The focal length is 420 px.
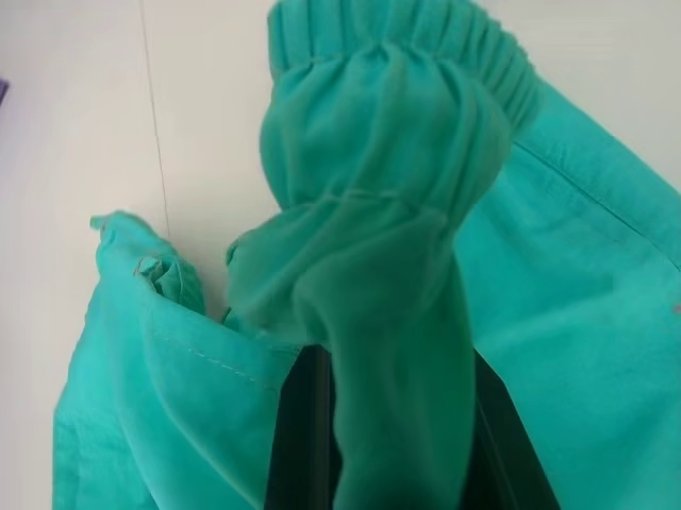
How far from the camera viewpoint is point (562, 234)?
136 millimetres

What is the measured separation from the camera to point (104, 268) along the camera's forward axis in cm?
22.2

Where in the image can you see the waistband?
(388, 122)

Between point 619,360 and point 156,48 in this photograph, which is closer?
point 619,360

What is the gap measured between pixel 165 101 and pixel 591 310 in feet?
1.07

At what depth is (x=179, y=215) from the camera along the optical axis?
0.28 metres

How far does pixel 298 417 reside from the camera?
2.61 inches

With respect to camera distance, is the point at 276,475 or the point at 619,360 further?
the point at 619,360

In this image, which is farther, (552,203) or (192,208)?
(192,208)

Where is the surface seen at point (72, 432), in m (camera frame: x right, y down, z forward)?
(-0.134, 0.088, 0.207)

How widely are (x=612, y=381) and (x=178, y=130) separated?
306mm

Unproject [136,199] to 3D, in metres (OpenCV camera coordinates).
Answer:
(-0.151, -0.043, 0.309)

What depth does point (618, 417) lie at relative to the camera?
0.393 ft

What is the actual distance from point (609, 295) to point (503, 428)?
8.7 cm

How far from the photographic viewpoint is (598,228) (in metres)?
0.13

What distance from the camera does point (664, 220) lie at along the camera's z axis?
0.428 feet

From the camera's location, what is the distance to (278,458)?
2.48 inches

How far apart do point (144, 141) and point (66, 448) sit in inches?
8.70
